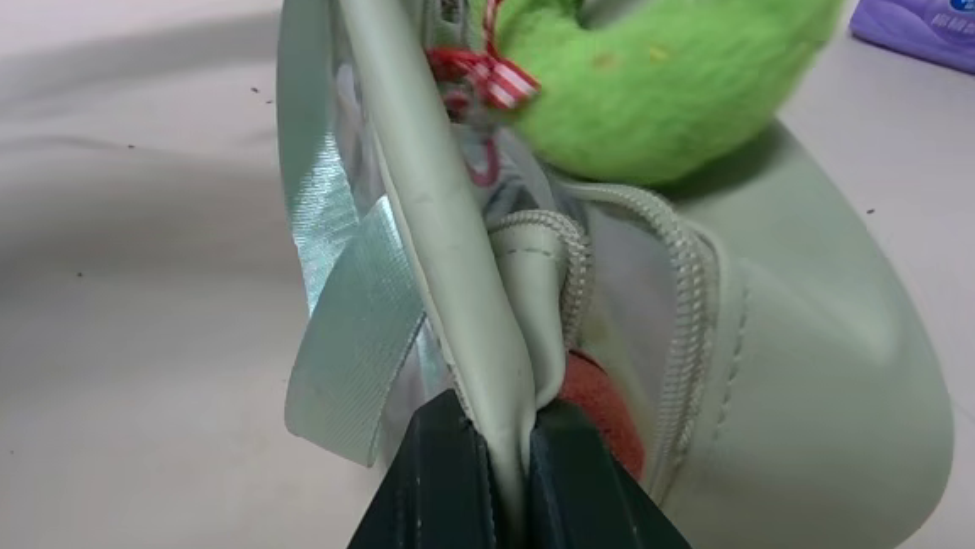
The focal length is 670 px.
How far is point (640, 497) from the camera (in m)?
0.069
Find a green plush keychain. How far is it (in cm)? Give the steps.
Location: (649, 97)
Opposite edges: (506, 58), (813, 58)
Span in the image = 813 - 506 = 307 px
Actual span: about 4.9 cm
Distance = focal length * actual span / span in the image = 670 * 4.9 / 307 = 10.7 cm
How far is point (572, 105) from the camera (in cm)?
11.3
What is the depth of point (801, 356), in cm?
8.9
